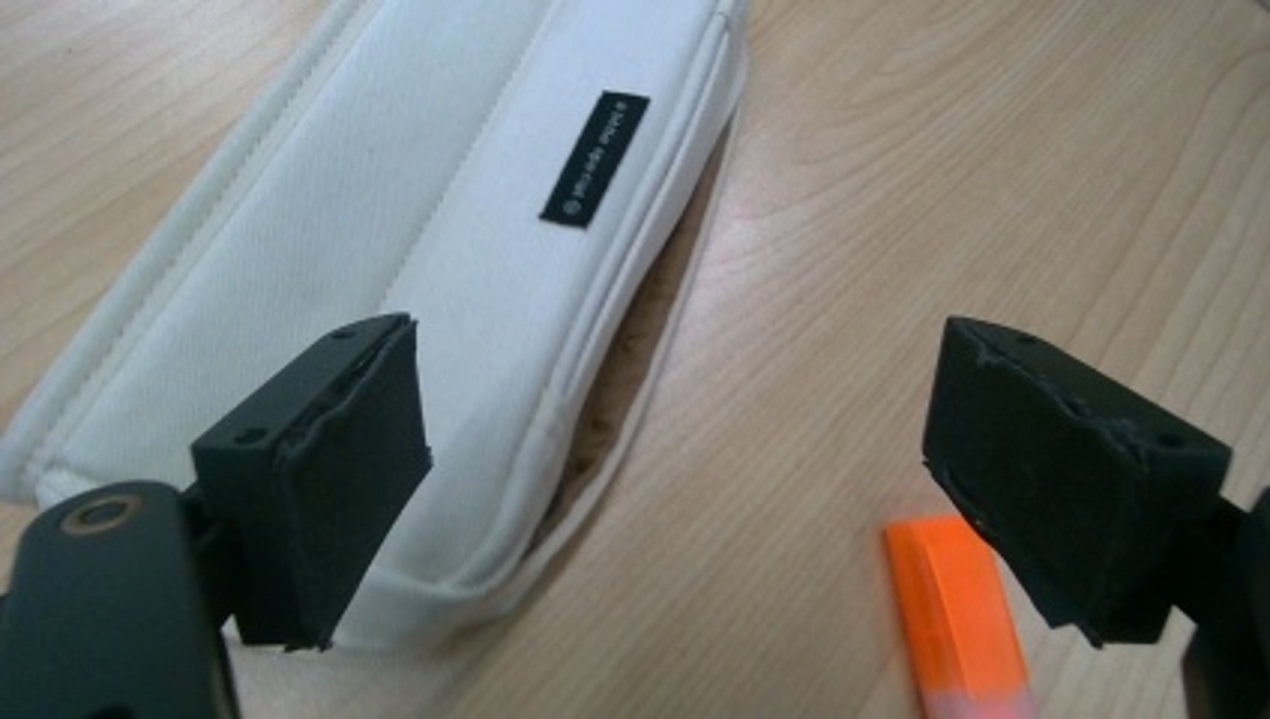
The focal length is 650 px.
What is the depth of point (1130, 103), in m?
0.24
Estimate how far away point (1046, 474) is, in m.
0.08
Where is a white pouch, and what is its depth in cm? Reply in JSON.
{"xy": [384, 199], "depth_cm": 18.4}
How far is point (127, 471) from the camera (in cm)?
15.2
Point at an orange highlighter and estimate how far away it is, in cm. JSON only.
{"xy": [959, 624], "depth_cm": 15.1}
